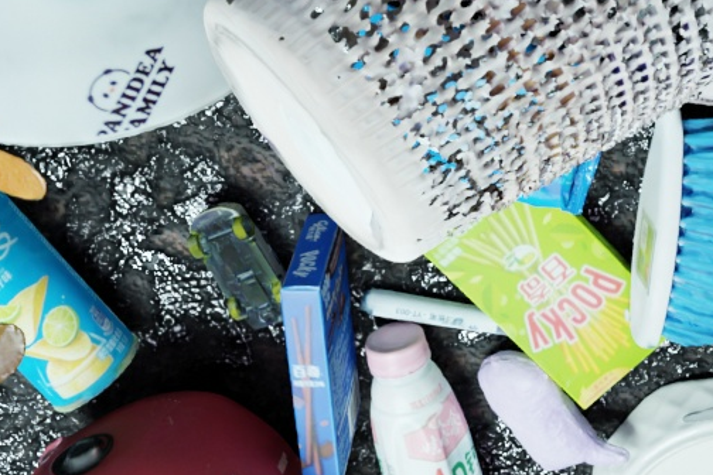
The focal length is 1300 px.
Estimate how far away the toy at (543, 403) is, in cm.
86.5
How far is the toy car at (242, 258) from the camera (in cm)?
83.5
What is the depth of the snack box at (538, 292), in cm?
81.8
